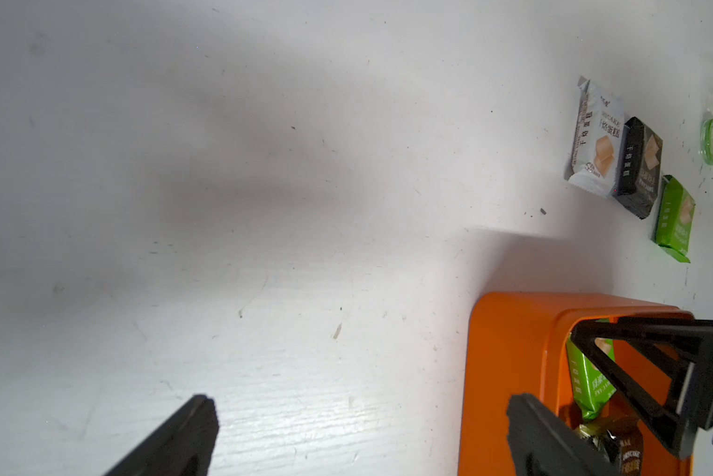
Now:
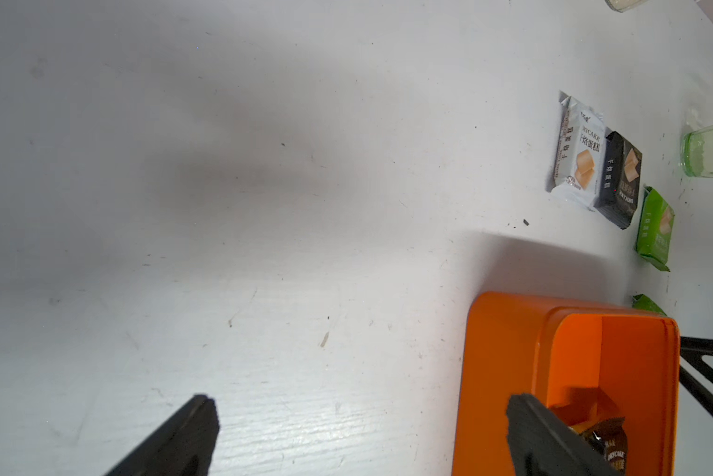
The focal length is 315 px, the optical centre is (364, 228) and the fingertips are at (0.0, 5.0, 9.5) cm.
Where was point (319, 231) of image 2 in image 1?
[331, 219]
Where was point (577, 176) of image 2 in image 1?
[596, 163]
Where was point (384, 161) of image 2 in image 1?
[397, 147]
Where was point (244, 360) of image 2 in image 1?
[255, 352]
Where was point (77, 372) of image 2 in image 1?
[83, 364]
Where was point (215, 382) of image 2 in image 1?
[226, 374]
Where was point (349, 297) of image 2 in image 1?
[362, 287]
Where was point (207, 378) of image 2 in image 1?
[217, 371]
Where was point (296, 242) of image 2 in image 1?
[307, 230]
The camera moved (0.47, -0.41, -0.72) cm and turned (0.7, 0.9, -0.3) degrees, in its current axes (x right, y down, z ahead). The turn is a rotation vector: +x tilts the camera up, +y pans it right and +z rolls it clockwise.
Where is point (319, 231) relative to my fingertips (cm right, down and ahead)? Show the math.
Same point in image 1: (331, 219)
Lens distortion: small
Corrected for the turn = (331, 219) rotated by (-0.7, -0.9, 0.3) degrees = (326, 223)
Shift in y = 223 - 231 = -8 px, too small to triangulate
Estimated depth: about 17.4 cm
Right of the camera = (x - centre x) * depth / focal length = (319 - 364) * 17.4 / 315 = -2.5 cm
Down from the camera = (y - centre y) * depth / focal length = (231 - 228) * 17.4 / 315 = 0.2 cm
Offset = (right, down, depth) - fingertips = (-2.5, 0.2, 17.4) - (0.0, 5.0, 9.5) = (-2.5, -4.8, 7.9) cm
Between the fingers? no
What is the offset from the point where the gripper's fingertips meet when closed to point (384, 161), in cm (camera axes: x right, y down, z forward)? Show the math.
Same point in image 1: (397, 147)
Lens distortion: small, but non-square pixels can throw off triangulation
Estimated depth: about 19.4 cm
Right of the camera: about 1.2 cm
Down from the camera: about -3.9 cm
Offset = (right, down, depth) - fingertips = (1.2, -3.9, 19.4) - (0.0, 5.0, 9.5) = (1.2, -8.9, 9.9) cm
Between the fingers? no
